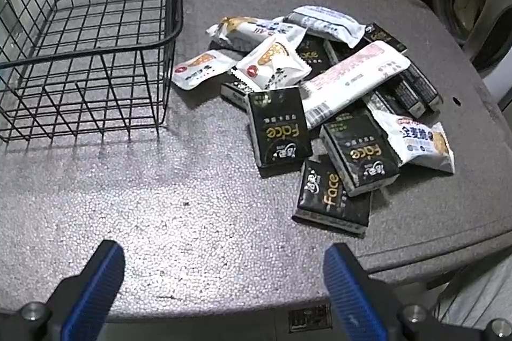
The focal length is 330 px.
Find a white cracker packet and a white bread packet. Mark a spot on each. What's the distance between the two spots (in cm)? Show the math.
White cracker packet: pixel (242, 33), depth ~ 34.2 cm
White bread packet: pixel (274, 65), depth ~ 29.7 cm
Offset in the image plane ~ 5.6 cm
Depth offset = 34.2 - 29.7 = 4.5 cm
Straight-line distance = sqrt(offset in the image plane**2 + depth offset**2) = sqrt(5.6**2 + 4.5**2) = 7.2 cm
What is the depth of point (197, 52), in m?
0.37
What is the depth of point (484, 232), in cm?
25.9
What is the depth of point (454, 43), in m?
0.43
